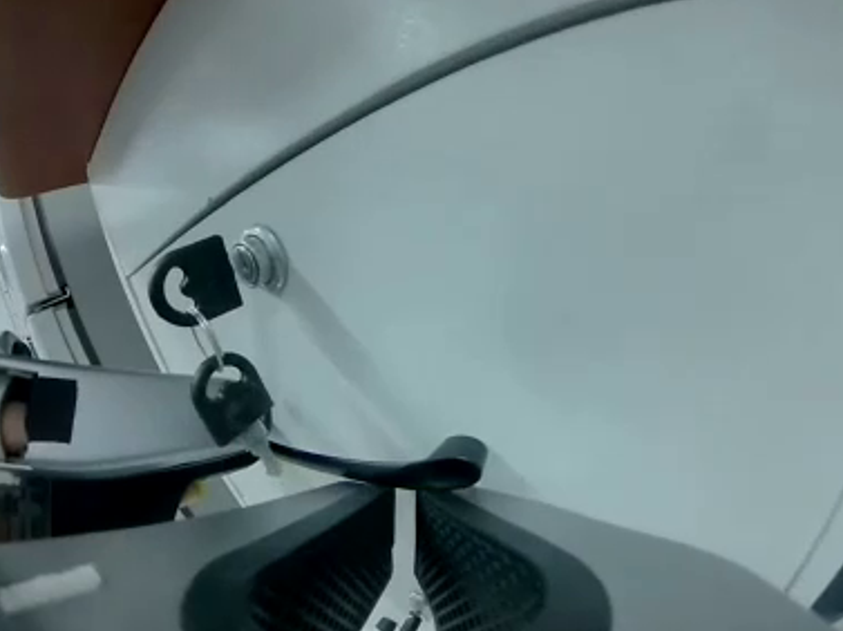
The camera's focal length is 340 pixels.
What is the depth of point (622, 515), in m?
0.072
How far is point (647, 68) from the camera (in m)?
0.040
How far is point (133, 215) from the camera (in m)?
0.140
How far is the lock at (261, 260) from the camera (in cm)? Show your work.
True size ≈ 2.2 cm
Edges: (246, 230), (278, 294)
Size in pixels = √((278 - 246)² + (294 - 230)²) = 72 px
Depth = focal length · true size / size in pixels = 340 · 2.2 / 72 = 10.4 cm
